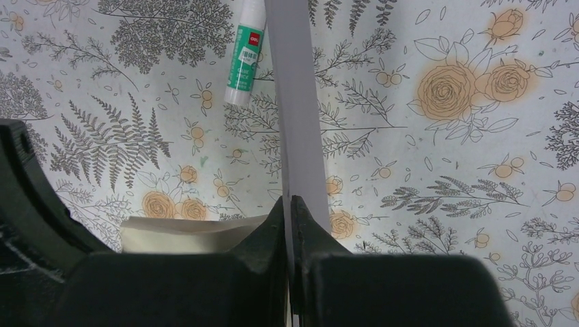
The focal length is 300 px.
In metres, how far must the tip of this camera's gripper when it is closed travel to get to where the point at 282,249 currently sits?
0.07

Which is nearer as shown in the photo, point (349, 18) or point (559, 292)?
point (349, 18)

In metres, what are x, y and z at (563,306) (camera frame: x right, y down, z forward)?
(0.230, 0.118, 0.248)

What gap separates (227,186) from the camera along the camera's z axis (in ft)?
0.94

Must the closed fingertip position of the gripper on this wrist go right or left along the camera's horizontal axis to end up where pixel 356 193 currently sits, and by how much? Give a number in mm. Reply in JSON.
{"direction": "right", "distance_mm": 57}

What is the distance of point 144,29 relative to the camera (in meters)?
0.26

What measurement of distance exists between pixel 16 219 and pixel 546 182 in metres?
0.31

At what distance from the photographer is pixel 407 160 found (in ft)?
0.79

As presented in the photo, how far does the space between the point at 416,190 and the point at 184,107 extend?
219 mm

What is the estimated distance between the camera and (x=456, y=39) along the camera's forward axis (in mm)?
211

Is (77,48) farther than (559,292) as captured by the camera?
Yes

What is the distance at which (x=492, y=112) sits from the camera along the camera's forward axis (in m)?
0.22

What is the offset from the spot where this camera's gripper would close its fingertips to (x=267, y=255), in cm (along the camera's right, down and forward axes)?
(-0.6, 0.5, -7.2)

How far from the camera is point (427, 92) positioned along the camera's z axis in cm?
22.5

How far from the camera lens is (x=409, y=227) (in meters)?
0.26

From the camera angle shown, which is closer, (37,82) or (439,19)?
(439,19)

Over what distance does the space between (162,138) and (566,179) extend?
342 millimetres

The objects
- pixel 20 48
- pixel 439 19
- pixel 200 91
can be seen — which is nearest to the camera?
pixel 439 19

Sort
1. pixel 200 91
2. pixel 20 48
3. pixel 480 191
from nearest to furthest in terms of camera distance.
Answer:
pixel 480 191 → pixel 200 91 → pixel 20 48

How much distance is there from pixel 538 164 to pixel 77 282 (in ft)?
0.93

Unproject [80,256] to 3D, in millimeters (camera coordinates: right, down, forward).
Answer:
(-74, 31, 102)

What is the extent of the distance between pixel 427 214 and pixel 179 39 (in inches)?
10.32

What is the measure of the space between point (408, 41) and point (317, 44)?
6.8 cm

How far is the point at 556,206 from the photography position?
0.23m

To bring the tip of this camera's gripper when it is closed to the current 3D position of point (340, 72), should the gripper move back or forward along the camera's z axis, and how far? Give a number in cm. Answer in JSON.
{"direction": "forward", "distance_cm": 8.5}

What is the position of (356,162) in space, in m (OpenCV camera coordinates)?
(0.054, -0.004, 0.252)

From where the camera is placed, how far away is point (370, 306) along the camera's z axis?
0.100 ft
